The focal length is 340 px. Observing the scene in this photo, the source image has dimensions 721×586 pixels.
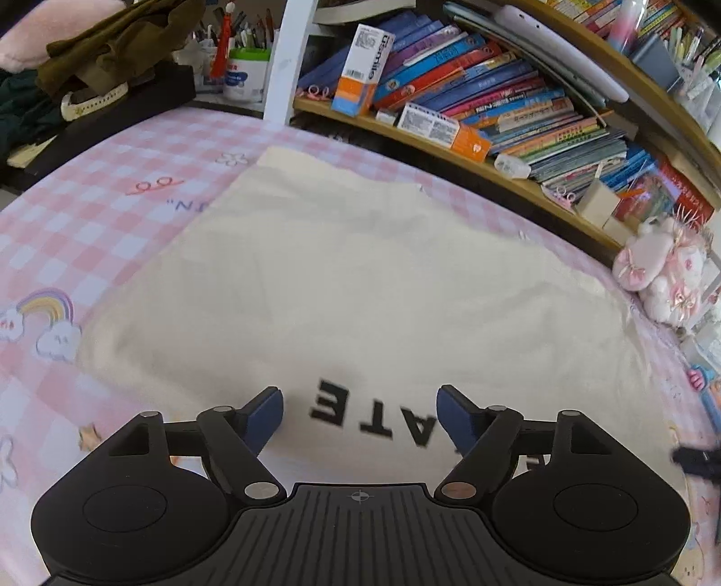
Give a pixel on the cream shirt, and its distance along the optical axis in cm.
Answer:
(351,280), 26.2 cm

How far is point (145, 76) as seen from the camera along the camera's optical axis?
0.35 metres

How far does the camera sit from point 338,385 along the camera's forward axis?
0.20m

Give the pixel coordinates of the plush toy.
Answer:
(658, 269)

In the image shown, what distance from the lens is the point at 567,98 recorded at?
0.40 metres

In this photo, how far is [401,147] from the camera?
488 mm

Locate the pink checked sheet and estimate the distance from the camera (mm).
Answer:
(90, 212), 229 mm

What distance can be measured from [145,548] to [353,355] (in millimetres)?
181

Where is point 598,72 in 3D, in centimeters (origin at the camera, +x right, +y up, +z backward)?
(31.3, 31.6, -27.5)

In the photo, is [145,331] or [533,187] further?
[533,187]

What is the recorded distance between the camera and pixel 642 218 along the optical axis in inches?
18.16

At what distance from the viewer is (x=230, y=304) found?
213 mm

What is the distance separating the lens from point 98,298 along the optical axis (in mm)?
182

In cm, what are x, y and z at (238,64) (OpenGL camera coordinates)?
(-21.2, 42.4, -43.6)

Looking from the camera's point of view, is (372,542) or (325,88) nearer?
(372,542)

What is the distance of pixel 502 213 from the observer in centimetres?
45.1

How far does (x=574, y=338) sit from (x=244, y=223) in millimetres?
340

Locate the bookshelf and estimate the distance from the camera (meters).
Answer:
(450, 155), 0.458 meters

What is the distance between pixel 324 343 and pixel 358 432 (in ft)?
0.21

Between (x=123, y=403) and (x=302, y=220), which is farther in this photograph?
(x=302, y=220)

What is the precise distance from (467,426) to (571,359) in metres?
0.23
